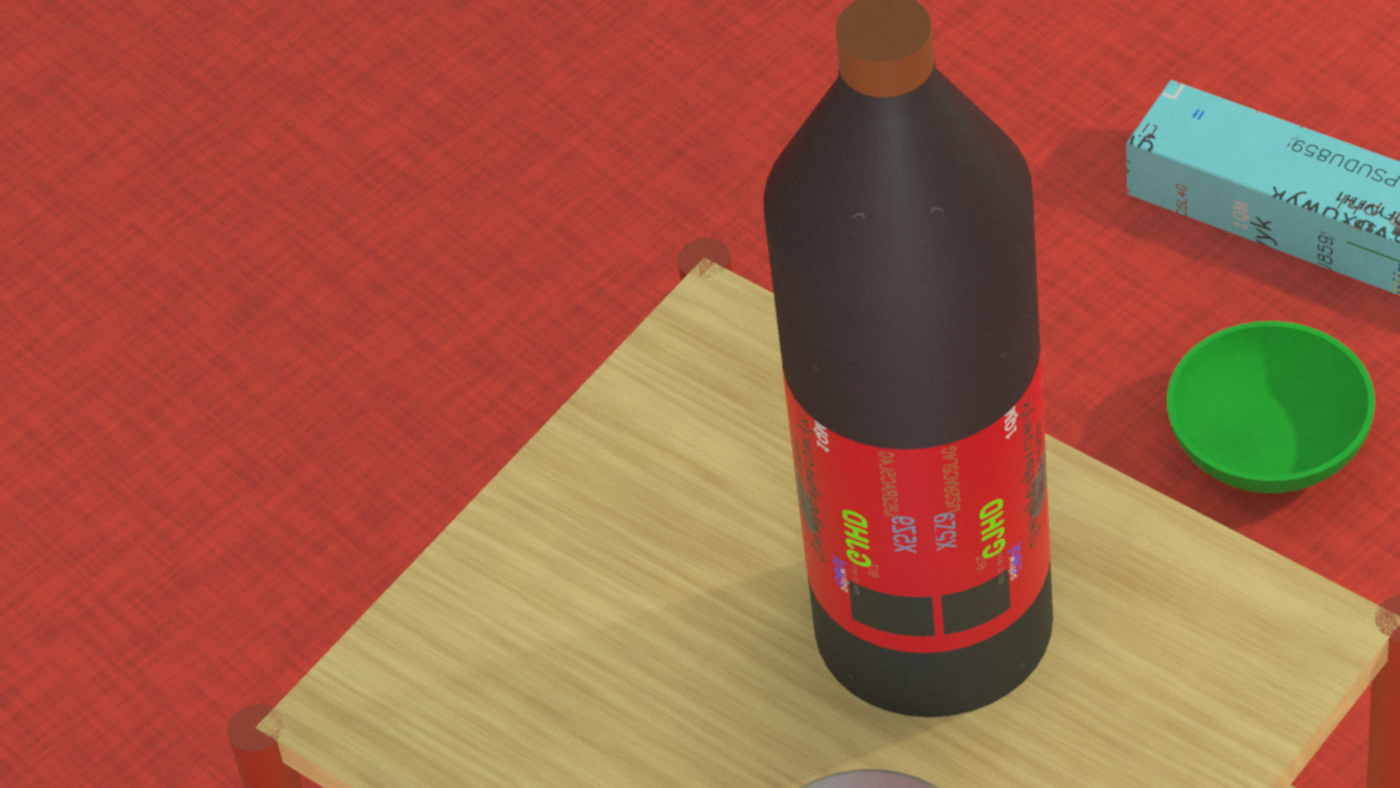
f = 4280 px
Input: I'd like the distance from the camera to the bowl at x=1270, y=406. A rough figure will do.
Output: approx. 2.0 m
Input: I'd like the distance from the camera to the point at x=634, y=607. A rough figure will do.
Output: approx. 1.6 m
Input: I'd like the distance from the camera to the bottle at x=913, y=377. A rough figure will do.
Output: approx. 1.4 m
Input: I'd like the distance from the camera to the point at x=1260, y=384. A rough figure will do.
Output: approx. 2.0 m
Input: I'd like the distance from the camera to the point at x=523, y=392. A rough figure will do.
Output: approx. 2.1 m
Input: I'd like the distance from the camera to the point at x=1044, y=64. A rough figure will do.
Output: approx. 2.2 m
Input: How much distance lies between the bowl at x=1270, y=406 and the bottle at x=913, y=377, point to point? A rough figure will do.
Output: approx. 0.6 m
Input: Is the point at x=1219, y=572 in excess of 3.7 m from the lens? (Y/N)
Output: N
